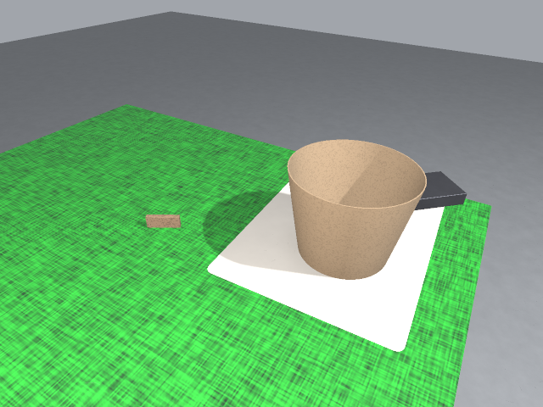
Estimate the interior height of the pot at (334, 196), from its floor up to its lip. ~14.3 centimetres
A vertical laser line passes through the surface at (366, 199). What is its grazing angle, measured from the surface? ~9 deg
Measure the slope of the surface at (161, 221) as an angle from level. ~89 deg
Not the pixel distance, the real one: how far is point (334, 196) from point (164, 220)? ~29.6 centimetres
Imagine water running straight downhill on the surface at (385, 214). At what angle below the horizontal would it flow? ~81 deg
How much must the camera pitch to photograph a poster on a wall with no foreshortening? ~35 deg
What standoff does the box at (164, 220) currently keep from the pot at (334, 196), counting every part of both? ~19.7 centimetres
